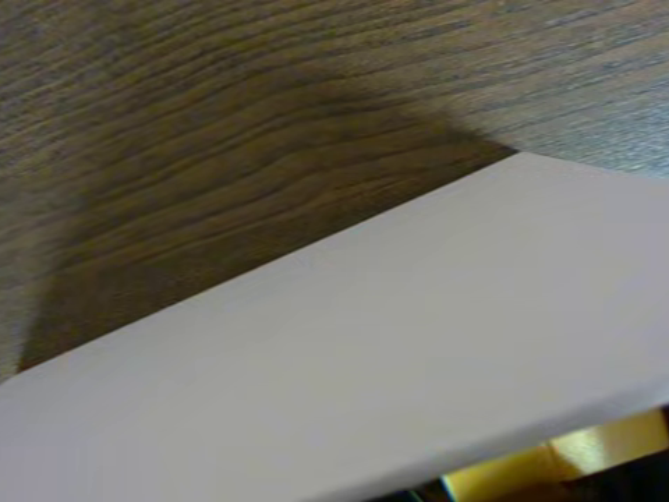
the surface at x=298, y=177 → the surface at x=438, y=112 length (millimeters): 45
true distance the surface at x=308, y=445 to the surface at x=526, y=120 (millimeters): 109
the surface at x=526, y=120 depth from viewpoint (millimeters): 130
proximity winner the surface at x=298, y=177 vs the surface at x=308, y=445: surface at x=308, y=445
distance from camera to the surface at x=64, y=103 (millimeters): 134
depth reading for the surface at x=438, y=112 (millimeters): 130
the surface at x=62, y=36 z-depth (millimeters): 129
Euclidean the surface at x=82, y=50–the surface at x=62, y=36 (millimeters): 7
